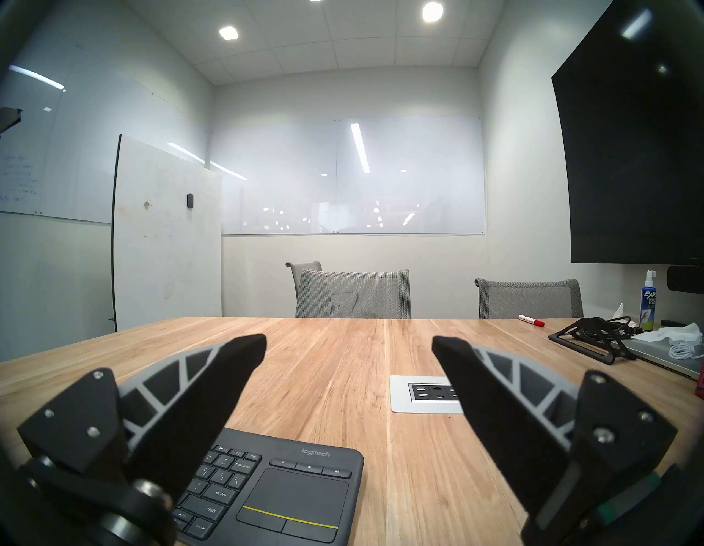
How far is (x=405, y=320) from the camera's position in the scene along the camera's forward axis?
943 mm

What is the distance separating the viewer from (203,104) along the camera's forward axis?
2686 millimetres

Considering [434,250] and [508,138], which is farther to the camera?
[434,250]

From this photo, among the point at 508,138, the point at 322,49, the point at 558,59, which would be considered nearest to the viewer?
the point at 558,59

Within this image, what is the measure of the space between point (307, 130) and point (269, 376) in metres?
2.786

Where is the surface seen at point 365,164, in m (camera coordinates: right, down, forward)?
(0.172, -1.029, 2.638)

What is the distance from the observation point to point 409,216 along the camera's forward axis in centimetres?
259.7

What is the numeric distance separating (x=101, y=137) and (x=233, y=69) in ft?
5.444

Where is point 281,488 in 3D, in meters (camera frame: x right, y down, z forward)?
(-0.056, 0.184, 0.197)

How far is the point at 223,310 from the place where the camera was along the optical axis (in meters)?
2.867

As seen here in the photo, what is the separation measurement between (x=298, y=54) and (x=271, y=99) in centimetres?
56.3

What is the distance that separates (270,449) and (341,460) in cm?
7.1

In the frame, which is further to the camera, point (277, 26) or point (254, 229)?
point (254, 229)

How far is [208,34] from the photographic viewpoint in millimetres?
2023

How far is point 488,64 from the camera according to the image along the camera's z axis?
2142mm

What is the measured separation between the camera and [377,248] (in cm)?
264.8

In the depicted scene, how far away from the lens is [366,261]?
8.755ft

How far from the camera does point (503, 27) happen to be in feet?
5.604

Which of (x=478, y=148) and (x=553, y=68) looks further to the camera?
(x=478, y=148)

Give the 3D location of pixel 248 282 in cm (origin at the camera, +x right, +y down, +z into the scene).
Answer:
(-108.1, 16.1, 285.0)

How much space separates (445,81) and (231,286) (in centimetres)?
312.8

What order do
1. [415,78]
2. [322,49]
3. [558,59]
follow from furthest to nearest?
[415,78], [322,49], [558,59]

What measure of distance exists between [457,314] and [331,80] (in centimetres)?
274.5
